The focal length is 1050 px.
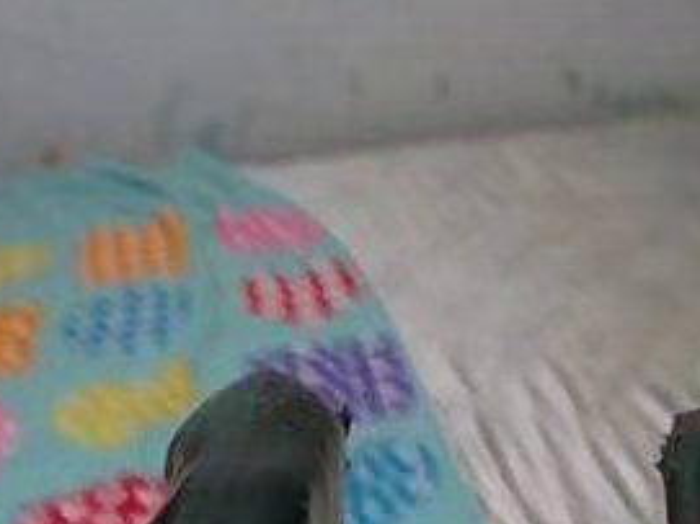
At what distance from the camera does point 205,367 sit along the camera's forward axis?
91.4 centimetres

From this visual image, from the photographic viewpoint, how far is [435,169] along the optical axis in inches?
52.62

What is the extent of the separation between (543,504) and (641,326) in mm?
270

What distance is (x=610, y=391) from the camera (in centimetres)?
82.2

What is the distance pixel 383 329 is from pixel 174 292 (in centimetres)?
22.6

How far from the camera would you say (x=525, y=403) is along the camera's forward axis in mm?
819

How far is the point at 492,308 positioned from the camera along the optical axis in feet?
3.193

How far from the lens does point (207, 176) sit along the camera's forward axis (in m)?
1.315

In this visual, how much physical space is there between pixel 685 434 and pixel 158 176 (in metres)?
1.256

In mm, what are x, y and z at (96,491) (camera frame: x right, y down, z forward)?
(-185, 169, 765)

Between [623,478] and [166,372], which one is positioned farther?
[166,372]

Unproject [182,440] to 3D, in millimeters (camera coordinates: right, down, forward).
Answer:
(-14, 15, 85)

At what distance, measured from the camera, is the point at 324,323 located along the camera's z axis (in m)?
0.974

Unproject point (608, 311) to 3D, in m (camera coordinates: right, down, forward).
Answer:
(0.237, 0.045, 0.945)

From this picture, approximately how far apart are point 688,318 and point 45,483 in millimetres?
560

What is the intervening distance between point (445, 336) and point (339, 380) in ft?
0.368

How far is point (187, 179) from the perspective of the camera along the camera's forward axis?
130.8cm

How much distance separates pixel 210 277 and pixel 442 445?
38.2 centimetres

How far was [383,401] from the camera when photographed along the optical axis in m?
0.842
